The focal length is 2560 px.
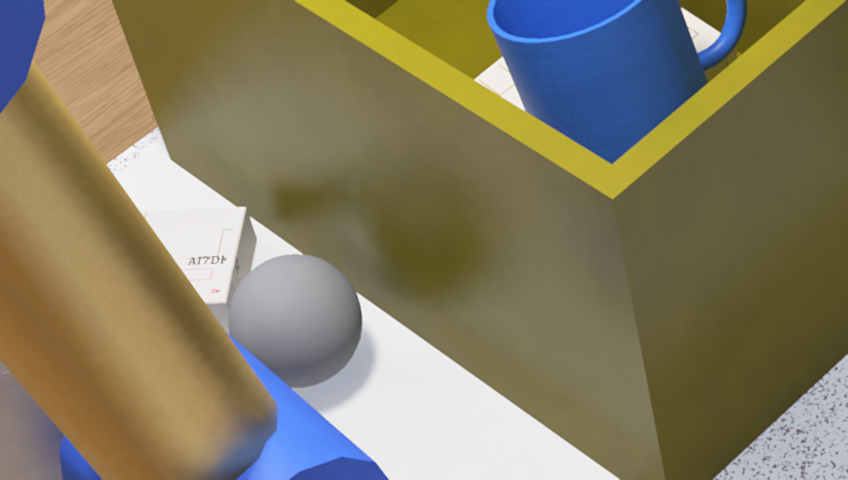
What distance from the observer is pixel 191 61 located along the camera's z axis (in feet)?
4.247

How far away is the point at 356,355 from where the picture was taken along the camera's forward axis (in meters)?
1.295

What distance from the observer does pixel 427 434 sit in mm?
1252

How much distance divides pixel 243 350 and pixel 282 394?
0.042 meters

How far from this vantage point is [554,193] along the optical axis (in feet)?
3.513

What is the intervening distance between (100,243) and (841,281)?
1.319ft

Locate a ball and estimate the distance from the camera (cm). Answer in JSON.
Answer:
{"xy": [297, 318], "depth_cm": 123.9}

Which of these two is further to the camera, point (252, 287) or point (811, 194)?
point (252, 287)

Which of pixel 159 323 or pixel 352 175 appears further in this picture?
pixel 352 175

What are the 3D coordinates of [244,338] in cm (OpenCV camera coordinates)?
(-8.8, 4.8, 125.1)

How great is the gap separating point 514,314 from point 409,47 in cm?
14.5

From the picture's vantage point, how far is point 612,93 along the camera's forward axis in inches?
47.60

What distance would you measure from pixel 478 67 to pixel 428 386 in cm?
22.2

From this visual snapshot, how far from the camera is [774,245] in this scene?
114.0 cm

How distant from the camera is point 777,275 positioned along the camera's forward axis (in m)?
1.155

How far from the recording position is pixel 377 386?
4.194 ft

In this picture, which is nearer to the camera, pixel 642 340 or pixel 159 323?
pixel 159 323

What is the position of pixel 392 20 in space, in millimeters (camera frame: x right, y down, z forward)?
(-18, -125, 1453)
